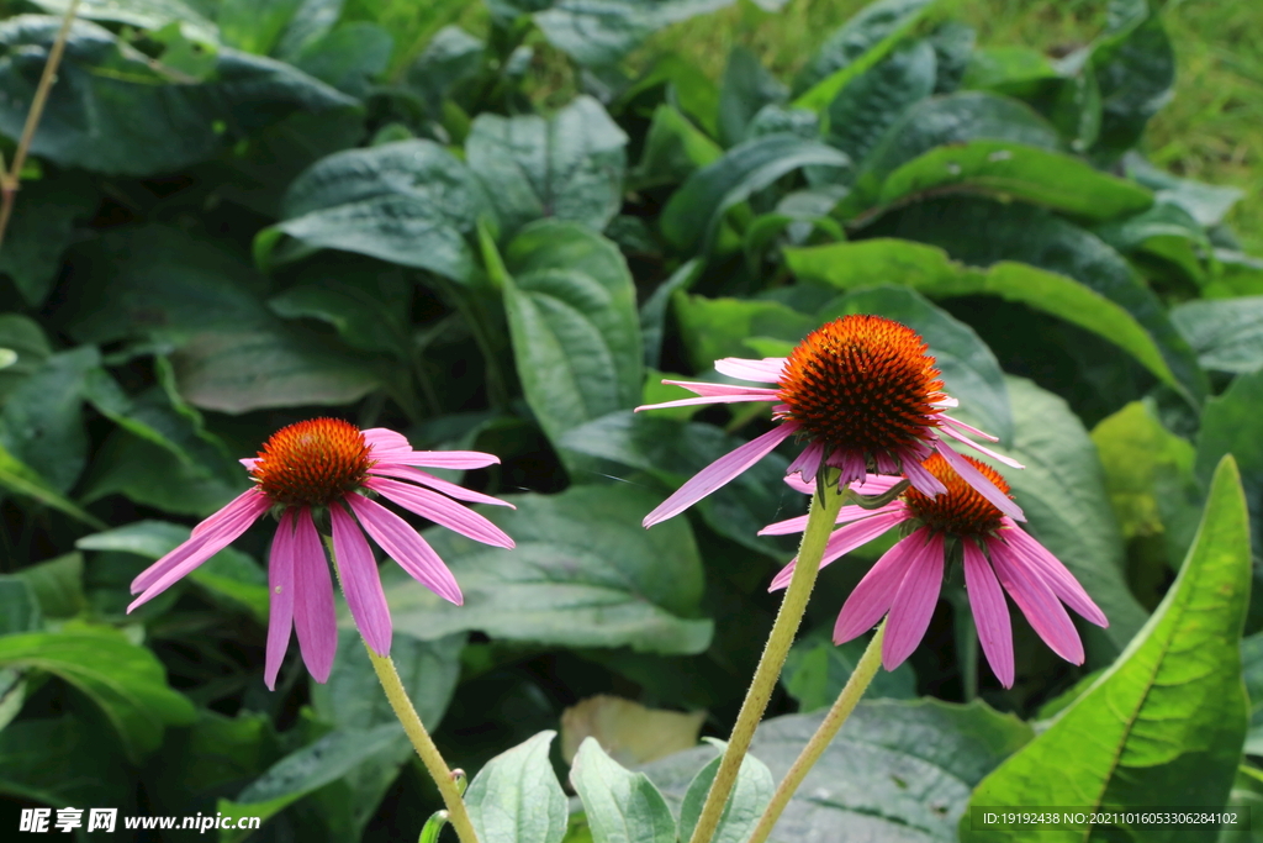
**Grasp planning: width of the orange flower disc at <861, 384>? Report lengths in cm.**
roughly 3.3 cm

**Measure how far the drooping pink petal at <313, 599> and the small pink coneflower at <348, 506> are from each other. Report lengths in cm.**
roughly 2.5 cm

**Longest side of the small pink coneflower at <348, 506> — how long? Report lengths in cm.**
roughly 8.4 cm

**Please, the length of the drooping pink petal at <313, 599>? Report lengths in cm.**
roughly 3.5 cm

